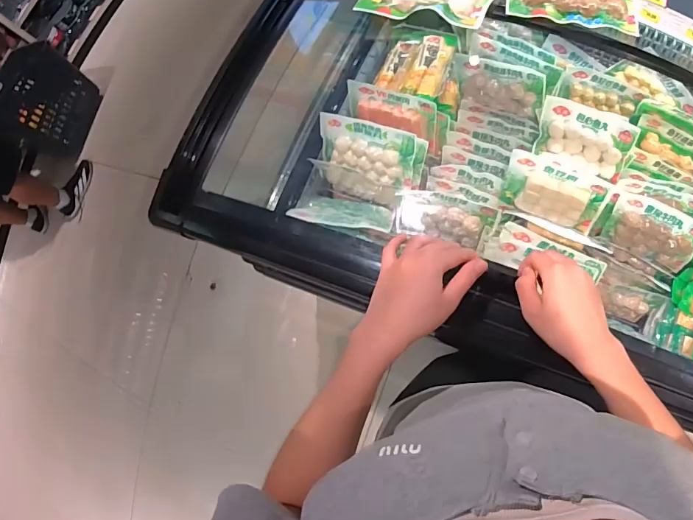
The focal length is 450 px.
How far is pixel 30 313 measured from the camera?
5.346ft

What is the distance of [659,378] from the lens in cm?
39.8

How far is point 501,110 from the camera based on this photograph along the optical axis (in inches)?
33.24

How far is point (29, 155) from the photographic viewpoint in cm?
171.7

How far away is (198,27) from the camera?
1844 mm

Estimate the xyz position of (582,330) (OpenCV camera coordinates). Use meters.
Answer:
(0.205, 0.058, 0.353)

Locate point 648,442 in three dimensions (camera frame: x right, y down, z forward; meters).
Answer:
(0.174, 0.104, 0.204)

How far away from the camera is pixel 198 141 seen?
63.9 centimetres

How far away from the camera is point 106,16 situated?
1718mm

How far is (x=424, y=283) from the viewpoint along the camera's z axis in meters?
0.405

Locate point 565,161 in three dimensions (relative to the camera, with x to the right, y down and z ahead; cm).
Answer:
(39.2, -19.3, 75.1)

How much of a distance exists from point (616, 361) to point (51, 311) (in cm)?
191.3

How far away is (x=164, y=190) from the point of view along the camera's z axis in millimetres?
625

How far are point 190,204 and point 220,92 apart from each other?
0.583 feet
